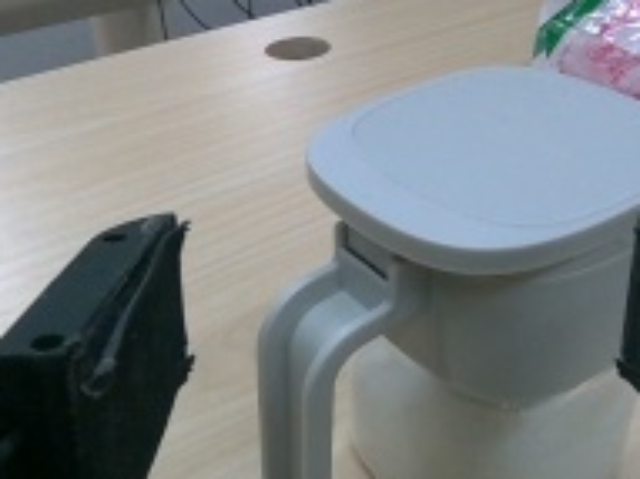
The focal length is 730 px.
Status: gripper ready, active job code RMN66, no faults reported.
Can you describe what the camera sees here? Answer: A pale grey lidded container with a side handle stands on a light wood-look table, between the dark jaws of a gripper. A shiny package with green, white and pinkish-red colours is partly visible at the top right. There is a round hole in the tabletop, and some dark cables show beyond its far edge.
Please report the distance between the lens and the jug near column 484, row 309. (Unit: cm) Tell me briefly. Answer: The depth is 15.3 cm.
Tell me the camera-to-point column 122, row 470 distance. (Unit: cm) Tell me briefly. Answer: Roughly 7.9 cm.
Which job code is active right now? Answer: The active job code is RMN66.
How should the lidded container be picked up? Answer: By its handle, keeping it upright.
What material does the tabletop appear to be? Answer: It looks like wood or a wood-grain laminate.
